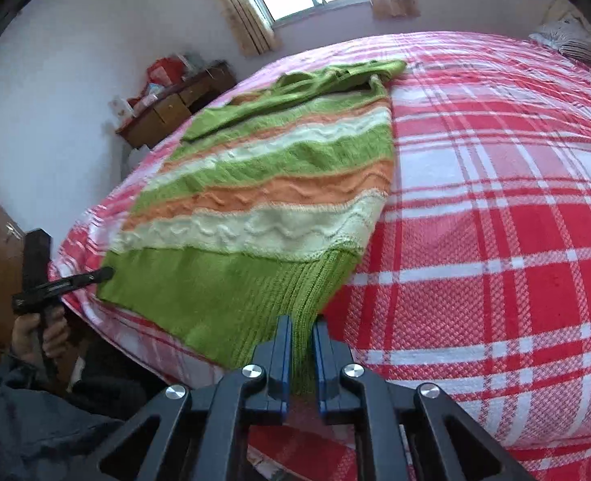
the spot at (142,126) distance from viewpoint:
1.504 meters
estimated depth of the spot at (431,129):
0.166 meters
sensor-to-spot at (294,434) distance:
0.094 meters
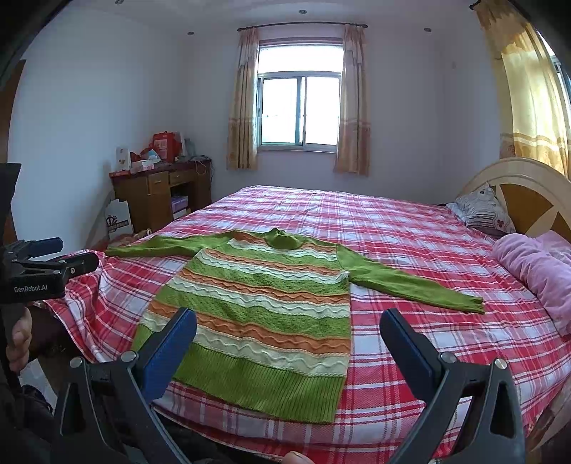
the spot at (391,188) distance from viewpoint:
2.091 meters
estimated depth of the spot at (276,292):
0.435 meters
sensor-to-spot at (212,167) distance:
2.419 meters
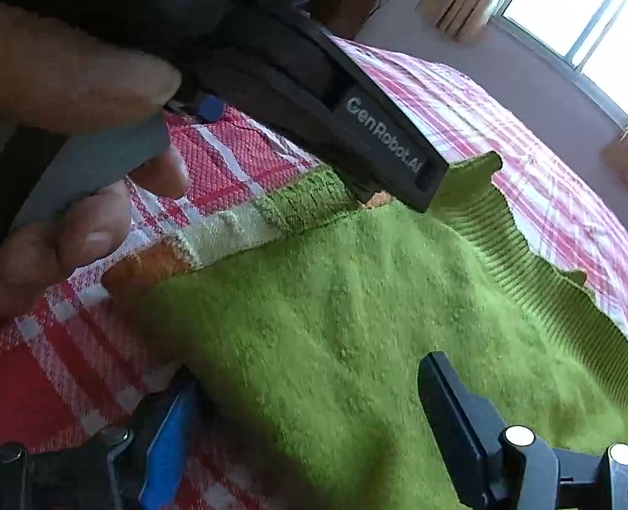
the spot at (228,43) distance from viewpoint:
0.061 meters
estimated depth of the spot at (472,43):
1.635 meters
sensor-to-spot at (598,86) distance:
1.387 meters
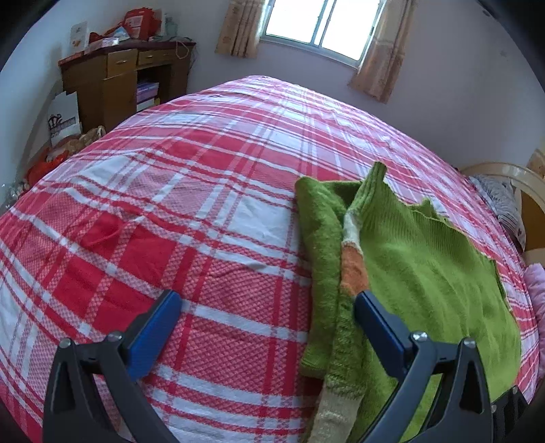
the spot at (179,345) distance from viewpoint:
0.082 meters
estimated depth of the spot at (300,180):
0.175 meters
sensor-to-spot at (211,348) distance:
0.087 meters
